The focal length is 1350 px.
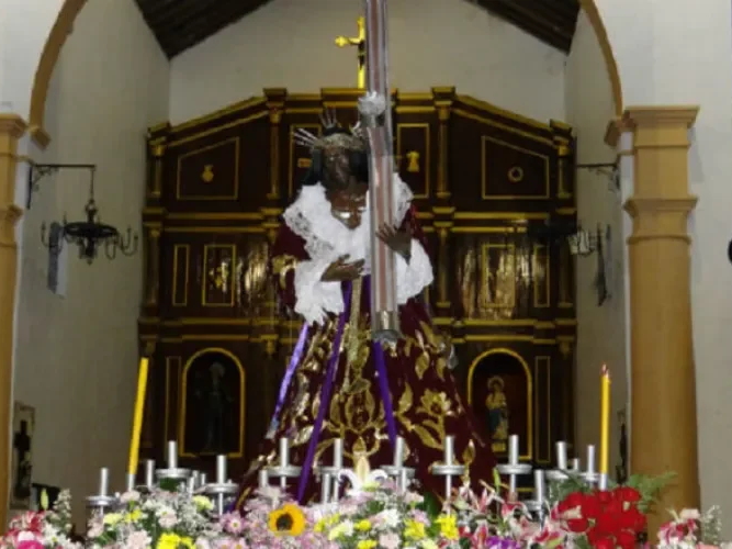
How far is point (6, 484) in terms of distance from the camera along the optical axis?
7407 mm

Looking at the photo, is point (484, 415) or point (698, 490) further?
point (484, 415)

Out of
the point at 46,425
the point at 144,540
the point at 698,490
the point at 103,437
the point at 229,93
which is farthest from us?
the point at 229,93

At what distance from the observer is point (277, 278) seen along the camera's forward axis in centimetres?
665

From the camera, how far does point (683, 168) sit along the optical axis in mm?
7629

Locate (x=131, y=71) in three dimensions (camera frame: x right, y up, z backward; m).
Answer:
(-2.16, 1.86, -12.46)

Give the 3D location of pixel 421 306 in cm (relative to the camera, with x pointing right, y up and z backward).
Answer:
(27, -15, -647)

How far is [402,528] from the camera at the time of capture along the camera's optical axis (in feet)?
11.4

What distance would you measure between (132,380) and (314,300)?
689 cm

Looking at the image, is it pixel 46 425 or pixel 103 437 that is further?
pixel 103 437

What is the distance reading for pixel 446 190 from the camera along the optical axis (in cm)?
1291

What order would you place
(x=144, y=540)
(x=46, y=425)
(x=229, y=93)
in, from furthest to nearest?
(x=229, y=93) > (x=46, y=425) > (x=144, y=540)

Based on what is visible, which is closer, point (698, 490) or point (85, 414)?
point (698, 490)

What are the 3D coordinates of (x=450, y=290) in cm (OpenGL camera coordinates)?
(80, -15, -1286)

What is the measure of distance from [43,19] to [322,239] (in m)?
2.48

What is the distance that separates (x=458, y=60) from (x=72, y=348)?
5342mm

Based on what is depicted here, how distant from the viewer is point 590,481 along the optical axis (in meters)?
3.83

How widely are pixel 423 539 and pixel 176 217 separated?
9.90 meters

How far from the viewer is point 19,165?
7872 mm

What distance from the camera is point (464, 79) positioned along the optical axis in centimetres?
1381

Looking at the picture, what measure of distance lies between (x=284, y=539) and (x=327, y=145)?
294cm

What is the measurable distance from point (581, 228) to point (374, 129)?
288 inches

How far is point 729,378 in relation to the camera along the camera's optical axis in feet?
24.7
